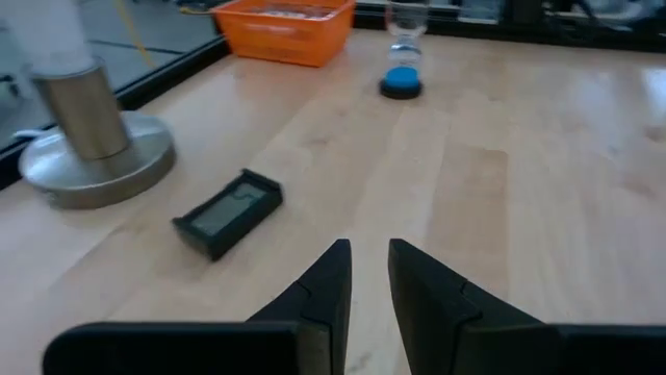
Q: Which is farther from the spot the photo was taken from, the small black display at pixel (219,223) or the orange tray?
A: The orange tray is the farther one.
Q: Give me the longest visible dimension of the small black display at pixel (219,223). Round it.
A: 6cm end to end.
